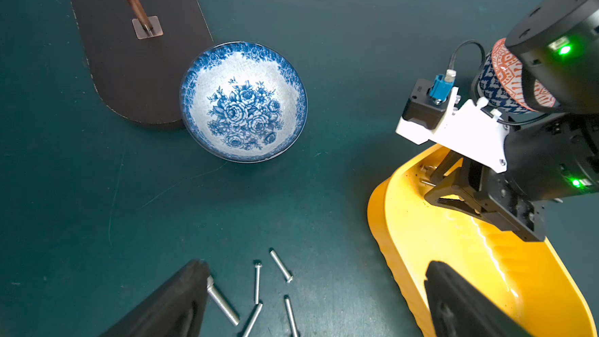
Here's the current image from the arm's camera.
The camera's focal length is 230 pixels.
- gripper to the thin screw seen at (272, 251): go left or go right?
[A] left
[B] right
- [A]
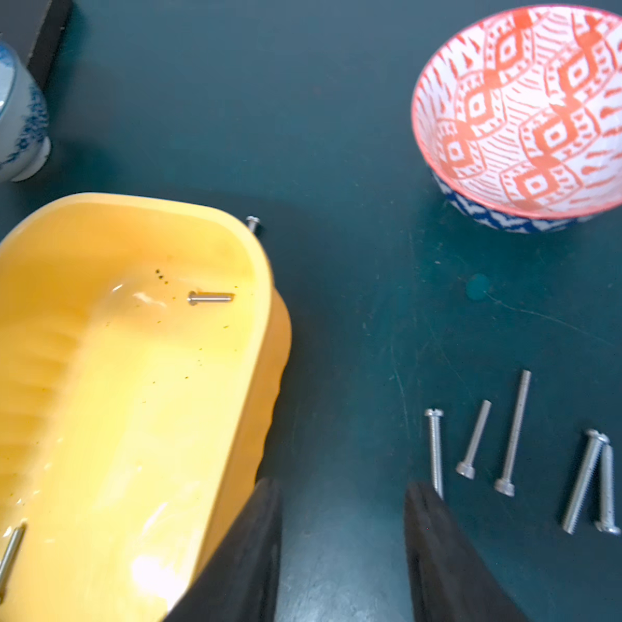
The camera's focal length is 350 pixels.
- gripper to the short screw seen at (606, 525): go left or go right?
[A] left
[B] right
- [B]
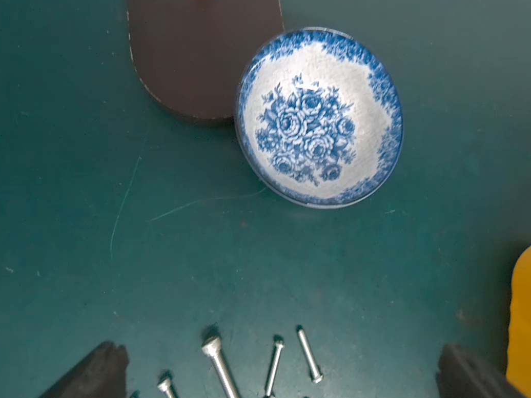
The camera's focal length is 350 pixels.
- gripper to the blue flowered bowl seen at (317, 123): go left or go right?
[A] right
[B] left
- [A]
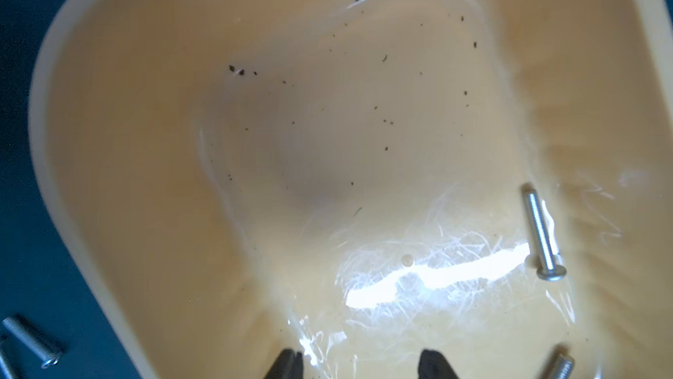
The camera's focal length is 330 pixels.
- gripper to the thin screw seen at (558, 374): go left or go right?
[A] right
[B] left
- [A]
